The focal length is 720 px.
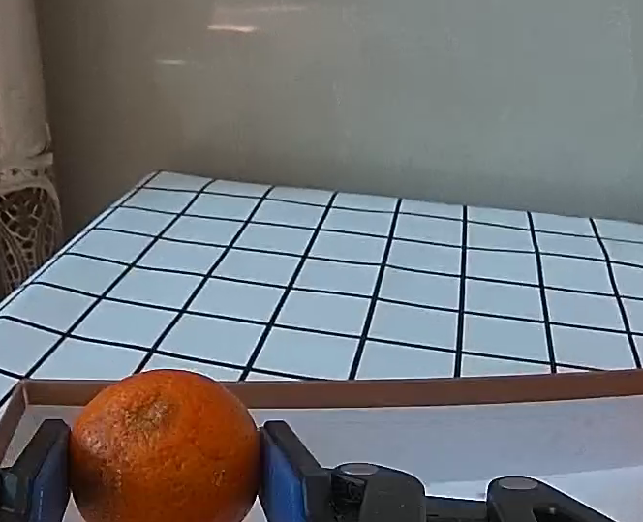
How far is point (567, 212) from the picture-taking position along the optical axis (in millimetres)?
534

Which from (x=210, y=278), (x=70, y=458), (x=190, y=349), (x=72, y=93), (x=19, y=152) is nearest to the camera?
(x=70, y=458)

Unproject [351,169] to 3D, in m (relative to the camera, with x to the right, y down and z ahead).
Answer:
(0.023, -0.069, 0.554)

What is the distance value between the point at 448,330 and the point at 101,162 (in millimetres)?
356

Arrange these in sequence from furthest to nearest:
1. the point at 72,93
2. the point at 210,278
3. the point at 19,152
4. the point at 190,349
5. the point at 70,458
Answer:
the point at 72,93, the point at 19,152, the point at 210,278, the point at 190,349, the point at 70,458

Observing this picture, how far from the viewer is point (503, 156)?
1.731 ft

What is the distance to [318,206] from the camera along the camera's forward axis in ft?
1.66

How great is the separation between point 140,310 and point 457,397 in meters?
0.19

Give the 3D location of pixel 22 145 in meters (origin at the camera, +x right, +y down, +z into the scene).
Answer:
(-0.226, -0.089, 0.516)

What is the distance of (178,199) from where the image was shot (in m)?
0.51

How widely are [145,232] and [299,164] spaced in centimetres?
15.2

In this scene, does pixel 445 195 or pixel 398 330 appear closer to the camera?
pixel 398 330

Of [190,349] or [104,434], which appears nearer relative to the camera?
[104,434]

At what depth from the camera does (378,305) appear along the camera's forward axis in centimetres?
38.5

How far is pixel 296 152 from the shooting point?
0.56 metres

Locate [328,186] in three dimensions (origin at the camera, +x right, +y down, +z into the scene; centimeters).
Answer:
(0.6, -5.7, 56.3)

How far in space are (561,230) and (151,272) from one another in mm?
274

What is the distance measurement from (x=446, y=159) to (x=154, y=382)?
1.406 ft

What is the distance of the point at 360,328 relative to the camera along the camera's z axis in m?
0.36

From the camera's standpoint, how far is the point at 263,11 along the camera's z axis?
0.52 meters

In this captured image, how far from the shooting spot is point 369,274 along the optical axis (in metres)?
0.42

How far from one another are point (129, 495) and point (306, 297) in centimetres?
26.8
